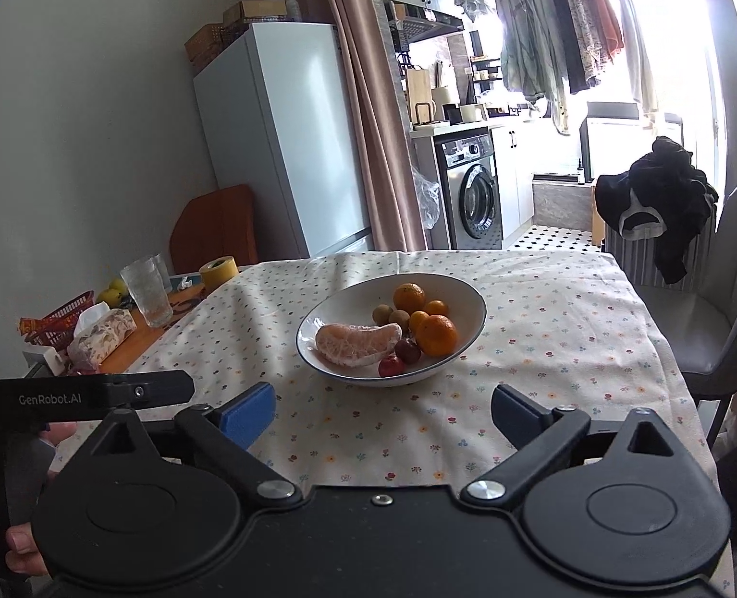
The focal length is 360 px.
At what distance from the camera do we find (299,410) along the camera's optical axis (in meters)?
0.33

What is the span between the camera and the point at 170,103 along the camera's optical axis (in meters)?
1.17

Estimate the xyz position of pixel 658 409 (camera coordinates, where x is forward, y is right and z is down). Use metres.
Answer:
(0.216, 0.242, 0.093)

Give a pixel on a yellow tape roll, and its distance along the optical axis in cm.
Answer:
(218, 272), 67.2 cm

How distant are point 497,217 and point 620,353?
1996 millimetres

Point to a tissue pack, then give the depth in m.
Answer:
(102, 337), 0.519 m

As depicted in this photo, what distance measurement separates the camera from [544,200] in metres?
2.50

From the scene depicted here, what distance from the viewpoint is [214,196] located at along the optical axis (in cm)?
129.6

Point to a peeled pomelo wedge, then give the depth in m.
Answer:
(356, 342), 0.362 m

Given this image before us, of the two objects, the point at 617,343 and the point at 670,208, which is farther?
the point at 670,208

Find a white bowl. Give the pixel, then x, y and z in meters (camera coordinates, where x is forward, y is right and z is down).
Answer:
(462, 292), at (0.402, 0.108, -0.008)

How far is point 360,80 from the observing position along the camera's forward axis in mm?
1172

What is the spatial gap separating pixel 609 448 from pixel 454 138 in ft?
6.23

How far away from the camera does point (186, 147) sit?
50.22 inches

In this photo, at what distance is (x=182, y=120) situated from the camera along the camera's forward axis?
1.23 meters

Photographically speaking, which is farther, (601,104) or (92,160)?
(601,104)

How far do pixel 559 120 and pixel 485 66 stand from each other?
1081mm

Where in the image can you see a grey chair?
(717, 320)

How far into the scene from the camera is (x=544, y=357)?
31.6 cm

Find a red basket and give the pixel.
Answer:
[58, 323]

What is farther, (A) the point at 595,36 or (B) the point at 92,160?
(A) the point at 595,36

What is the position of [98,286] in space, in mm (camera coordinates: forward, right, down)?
(1104, -1056, -49)

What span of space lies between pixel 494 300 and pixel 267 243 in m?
1.05
